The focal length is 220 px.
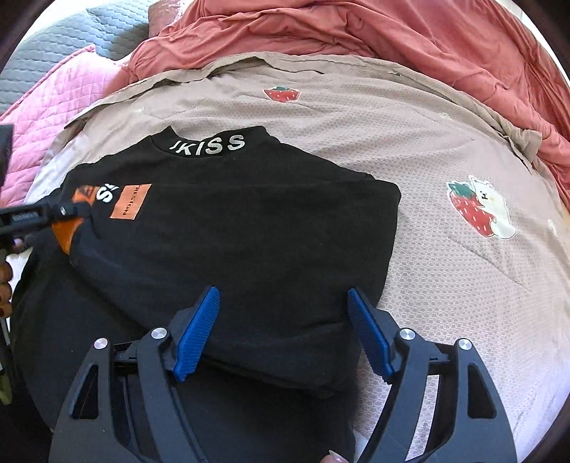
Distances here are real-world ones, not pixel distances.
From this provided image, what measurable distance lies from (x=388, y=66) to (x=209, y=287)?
1.474 feet

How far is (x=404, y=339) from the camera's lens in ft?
0.22

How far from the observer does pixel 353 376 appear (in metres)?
0.10

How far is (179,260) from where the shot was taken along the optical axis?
0.14 meters

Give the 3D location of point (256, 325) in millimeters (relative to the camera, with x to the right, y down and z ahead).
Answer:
(-15, 53, 119)

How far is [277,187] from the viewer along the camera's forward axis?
0.561 feet

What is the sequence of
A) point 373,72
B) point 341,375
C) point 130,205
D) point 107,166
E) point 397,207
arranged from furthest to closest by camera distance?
point 373,72
point 107,166
point 130,205
point 397,207
point 341,375

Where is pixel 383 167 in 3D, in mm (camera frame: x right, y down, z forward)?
(99, -67, 193)

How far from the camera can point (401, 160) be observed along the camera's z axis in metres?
0.20

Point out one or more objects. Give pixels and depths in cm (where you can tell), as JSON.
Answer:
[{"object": "beige strawberry-print bedsheet", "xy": [445, 285], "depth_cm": 12.8}, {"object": "red blanket", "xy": [356, 32]}, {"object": "black sweatshirt", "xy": [249, 228], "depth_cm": 15.6}]

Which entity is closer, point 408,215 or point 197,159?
point 408,215

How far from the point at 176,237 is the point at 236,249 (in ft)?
0.17

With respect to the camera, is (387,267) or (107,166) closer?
(387,267)

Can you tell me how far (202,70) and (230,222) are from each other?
0.44 metres

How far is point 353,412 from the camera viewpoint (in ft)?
0.30

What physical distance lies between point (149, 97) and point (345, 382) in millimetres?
578

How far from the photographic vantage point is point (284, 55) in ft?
1.12

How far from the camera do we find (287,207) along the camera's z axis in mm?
160
